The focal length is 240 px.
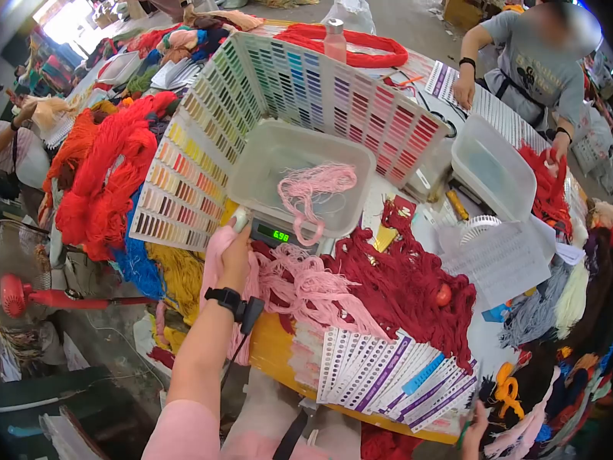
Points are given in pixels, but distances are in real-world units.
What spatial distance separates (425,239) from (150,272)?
0.73 metres

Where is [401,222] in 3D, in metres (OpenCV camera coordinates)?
(0.230, -0.019, 0.539)

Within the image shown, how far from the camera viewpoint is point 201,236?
0.51 meters

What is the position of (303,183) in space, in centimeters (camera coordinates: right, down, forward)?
(-0.7, -10.4, 51.9)

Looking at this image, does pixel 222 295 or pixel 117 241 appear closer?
pixel 222 295

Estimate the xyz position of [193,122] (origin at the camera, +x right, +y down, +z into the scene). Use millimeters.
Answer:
(-208, -201, 371)

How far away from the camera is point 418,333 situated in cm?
49.5

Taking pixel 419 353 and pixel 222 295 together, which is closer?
pixel 222 295

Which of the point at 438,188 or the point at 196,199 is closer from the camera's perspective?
the point at 196,199

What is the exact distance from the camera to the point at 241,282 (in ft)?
1.32

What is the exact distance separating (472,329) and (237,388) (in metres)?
1.15

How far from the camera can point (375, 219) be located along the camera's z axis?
548mm

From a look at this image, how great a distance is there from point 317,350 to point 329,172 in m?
0.42

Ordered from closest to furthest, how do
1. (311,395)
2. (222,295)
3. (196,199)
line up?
(222,295)
(196,199)
(311,395)

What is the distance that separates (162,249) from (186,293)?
130 mm

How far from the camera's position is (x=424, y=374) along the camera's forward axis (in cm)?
47.4

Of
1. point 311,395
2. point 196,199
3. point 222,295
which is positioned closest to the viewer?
point 222,295

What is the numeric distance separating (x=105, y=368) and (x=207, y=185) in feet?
5.76

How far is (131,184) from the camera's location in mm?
478

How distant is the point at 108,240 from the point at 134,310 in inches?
36.41

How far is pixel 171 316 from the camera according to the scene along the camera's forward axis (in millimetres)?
990

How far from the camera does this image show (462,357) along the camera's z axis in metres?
0.45

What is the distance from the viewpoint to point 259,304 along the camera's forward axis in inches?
16.09
